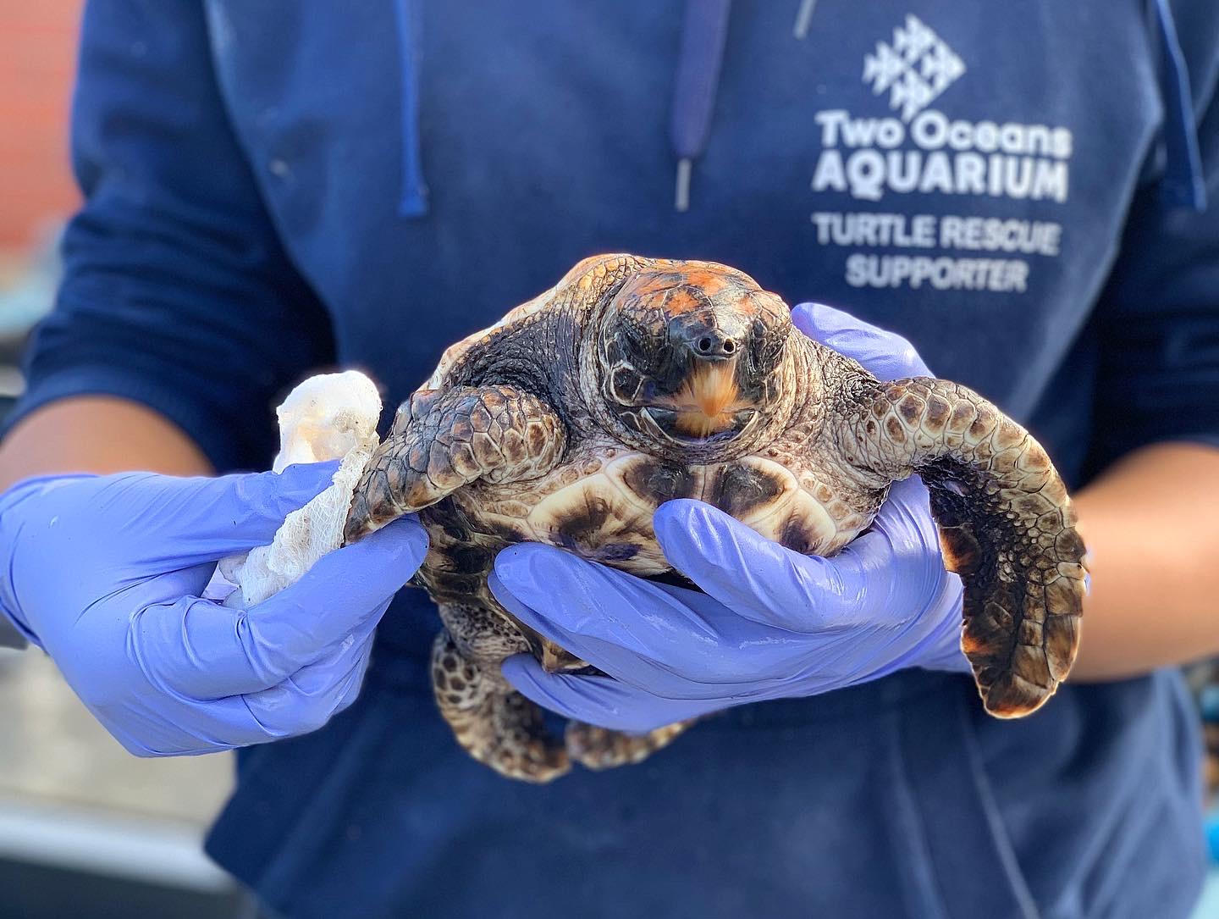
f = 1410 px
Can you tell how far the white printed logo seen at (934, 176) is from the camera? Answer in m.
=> 0.514 m.
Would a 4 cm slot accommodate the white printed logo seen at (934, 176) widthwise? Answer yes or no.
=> No
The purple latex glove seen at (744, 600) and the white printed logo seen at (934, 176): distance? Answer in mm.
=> Close to 184 mm.
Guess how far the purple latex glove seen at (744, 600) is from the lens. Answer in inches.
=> It's 17.1 in away.
